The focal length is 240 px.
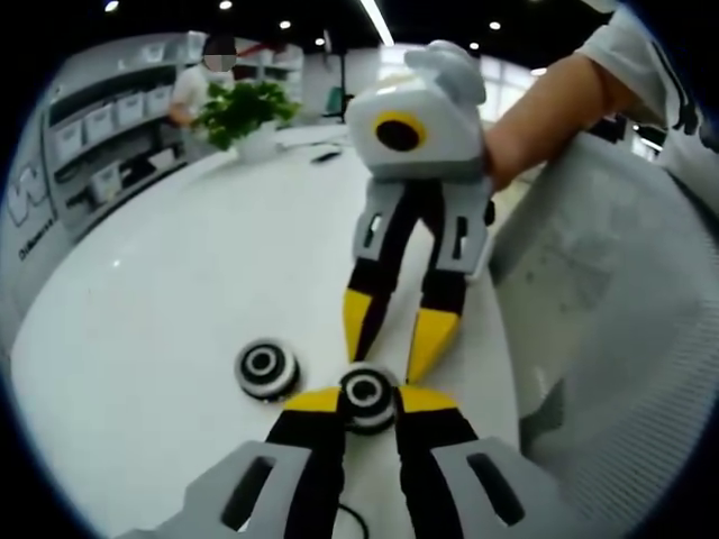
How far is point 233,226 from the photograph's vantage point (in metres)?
0.306

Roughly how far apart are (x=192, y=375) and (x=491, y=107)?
492.3 cm

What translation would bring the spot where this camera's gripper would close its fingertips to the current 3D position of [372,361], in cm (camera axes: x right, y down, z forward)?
(0.1, -0.1, 4.0)

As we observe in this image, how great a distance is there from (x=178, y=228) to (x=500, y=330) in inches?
19.05

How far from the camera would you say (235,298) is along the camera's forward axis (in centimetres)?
19.8

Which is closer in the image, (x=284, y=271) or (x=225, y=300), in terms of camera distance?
(x=225, y=300)

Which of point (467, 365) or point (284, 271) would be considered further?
point (284, 271)

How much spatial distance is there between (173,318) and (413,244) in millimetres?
268

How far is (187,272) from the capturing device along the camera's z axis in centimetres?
22.7

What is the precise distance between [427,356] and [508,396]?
0.078 meters

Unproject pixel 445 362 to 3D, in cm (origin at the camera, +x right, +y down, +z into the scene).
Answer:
(5.6, 6.0, 15.3)

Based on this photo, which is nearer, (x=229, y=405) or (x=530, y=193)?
(x=229, y=405)

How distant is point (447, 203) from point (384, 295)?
0.235ft

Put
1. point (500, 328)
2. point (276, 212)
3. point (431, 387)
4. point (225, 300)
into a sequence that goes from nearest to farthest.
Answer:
point (431, 387)
point (500, 328)
point (225, 300)
point (276, 212)

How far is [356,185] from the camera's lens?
407 millimetres

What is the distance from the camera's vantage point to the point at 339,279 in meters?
0.218

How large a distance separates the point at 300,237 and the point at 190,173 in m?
0.825

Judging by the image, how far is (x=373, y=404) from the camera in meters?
0.113

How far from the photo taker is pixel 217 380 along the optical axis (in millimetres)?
135

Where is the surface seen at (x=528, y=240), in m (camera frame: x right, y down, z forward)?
(0.178, -0.038, 0.216)

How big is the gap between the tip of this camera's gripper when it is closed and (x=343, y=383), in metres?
0.018

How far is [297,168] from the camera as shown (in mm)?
525

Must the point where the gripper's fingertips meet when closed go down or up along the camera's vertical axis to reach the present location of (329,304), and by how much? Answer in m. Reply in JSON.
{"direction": "up", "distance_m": 0.035}

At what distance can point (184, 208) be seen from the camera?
0.393 metres

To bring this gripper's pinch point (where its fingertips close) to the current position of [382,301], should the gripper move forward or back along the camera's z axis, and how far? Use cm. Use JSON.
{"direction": "forward", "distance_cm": 4.1}

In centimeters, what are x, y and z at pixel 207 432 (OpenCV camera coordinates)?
(-10.2, 10.2, 10.4)

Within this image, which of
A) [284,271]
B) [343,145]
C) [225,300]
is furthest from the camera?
[343,145]
